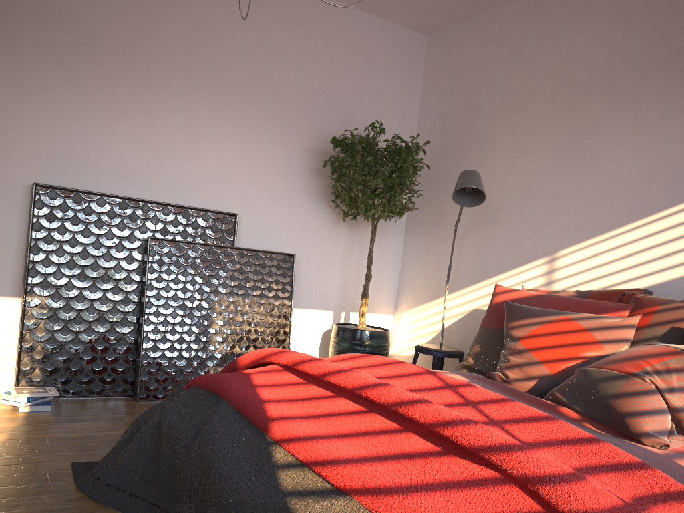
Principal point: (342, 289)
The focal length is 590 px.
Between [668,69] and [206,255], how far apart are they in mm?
2858

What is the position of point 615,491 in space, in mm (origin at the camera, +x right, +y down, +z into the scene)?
(586, 435, 1268)

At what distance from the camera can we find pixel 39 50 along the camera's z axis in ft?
11.2

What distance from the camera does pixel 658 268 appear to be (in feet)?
10.0

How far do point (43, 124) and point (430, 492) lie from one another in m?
3.25

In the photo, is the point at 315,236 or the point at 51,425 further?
the point at 315,236

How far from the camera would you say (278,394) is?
77.2 inches

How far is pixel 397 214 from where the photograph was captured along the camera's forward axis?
4.13 metres

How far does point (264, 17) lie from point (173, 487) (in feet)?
10.8

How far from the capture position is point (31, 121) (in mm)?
3418

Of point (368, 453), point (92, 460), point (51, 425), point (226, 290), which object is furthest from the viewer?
point (226, 290)

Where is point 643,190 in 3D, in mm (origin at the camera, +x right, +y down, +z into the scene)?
(1610, -525, 3157)

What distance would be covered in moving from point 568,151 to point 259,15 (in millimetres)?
2262

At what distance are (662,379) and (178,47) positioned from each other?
3.36 m

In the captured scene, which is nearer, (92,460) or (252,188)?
(92,460)

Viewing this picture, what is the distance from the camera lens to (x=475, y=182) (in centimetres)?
336

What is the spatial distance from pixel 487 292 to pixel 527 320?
4.23ft

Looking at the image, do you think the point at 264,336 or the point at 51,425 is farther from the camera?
the point at 264,336

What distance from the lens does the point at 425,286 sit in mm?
4614

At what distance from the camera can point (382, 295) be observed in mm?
4836

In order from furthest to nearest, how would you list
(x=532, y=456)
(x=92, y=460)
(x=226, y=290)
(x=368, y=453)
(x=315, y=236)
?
(x=315, y=236) > (x=226, y=290) > (x=92, y=460) > (x=368, y=453) > (x=532, y=456)

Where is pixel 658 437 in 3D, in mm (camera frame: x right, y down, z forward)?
(981, 460, 1835)

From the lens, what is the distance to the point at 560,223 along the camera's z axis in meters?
3.59
